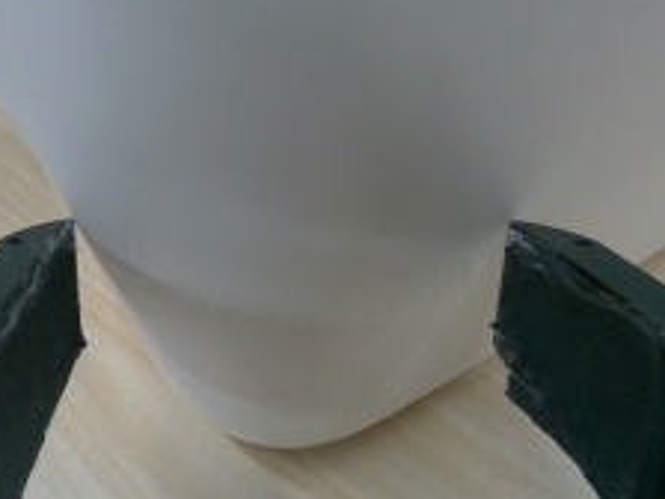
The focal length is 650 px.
Q1. Tell me the distance from the camera to the point at [114, 482]. (in m) Roughly is fine.
A1. 0.15 meters

Q2. how far away is the point at [381, 494] from the camera in this shot
(in m) Roughly is fine.
A2. 0.15 meters

Q3. Depth to the point at [99, 402], please. (in m) Roughly is fine.
A3. 0.16 meters

